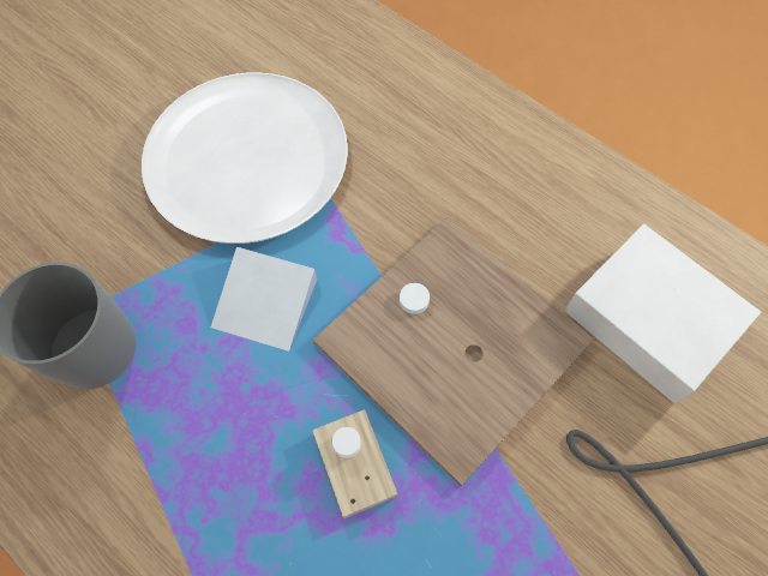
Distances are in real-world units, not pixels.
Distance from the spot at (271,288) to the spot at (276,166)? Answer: 161 mm
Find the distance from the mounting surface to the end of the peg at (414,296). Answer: 10 mm
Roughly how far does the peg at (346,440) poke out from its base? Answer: 16 mm
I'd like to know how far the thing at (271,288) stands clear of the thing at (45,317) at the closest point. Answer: 75 mm
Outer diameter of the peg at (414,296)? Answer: 30 mm
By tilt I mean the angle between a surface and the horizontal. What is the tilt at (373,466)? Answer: 0°
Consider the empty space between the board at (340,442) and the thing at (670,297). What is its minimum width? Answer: 229 mm
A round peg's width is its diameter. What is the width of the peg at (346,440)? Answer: 25 mm
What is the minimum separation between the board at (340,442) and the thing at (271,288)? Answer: 88 mm
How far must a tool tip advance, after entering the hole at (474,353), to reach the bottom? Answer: 7 mm
